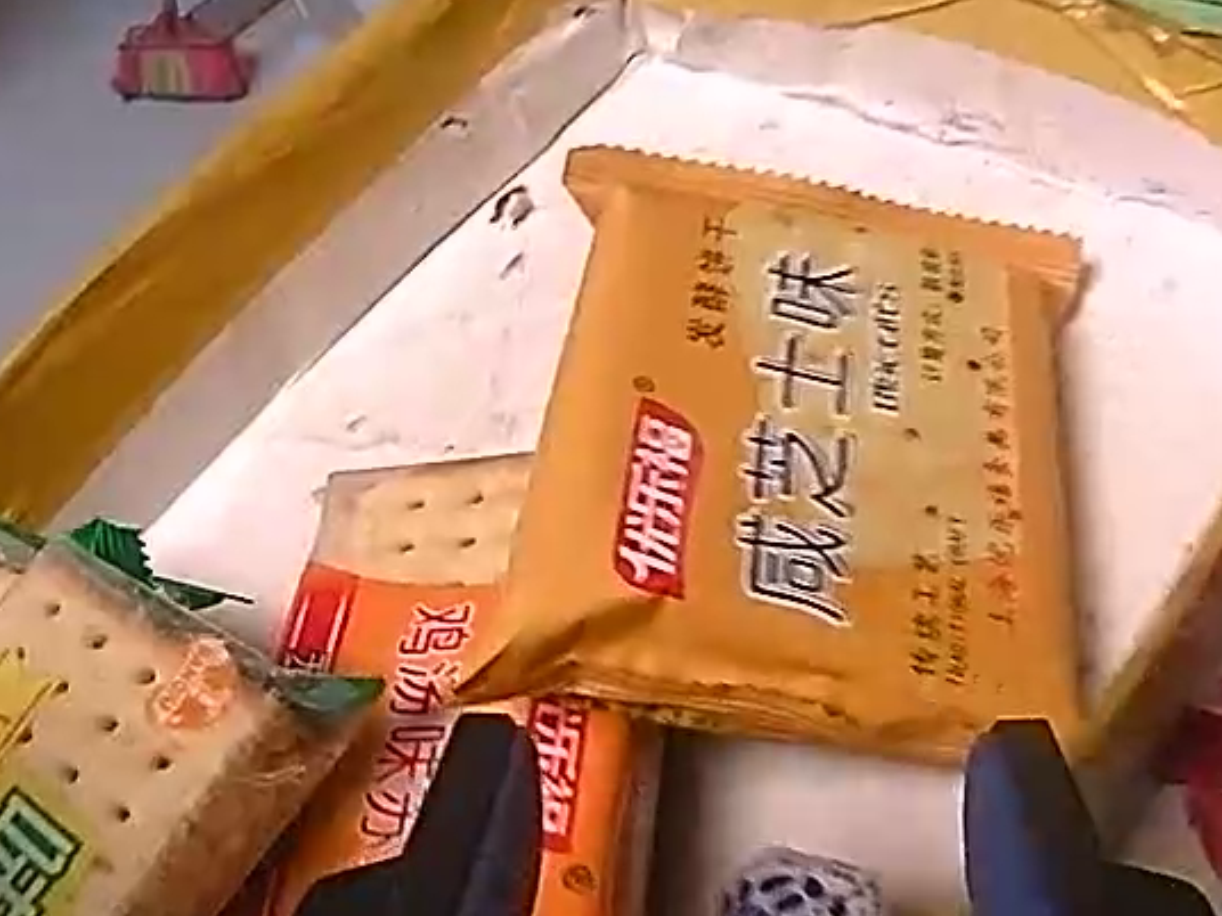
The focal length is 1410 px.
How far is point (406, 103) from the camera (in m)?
0.269
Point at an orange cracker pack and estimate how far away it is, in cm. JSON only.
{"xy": [416, 548], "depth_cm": 19.4}
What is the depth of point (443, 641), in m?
0.181
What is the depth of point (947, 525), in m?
0.175
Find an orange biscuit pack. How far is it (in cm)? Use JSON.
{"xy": [794, 516], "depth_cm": 17.0}
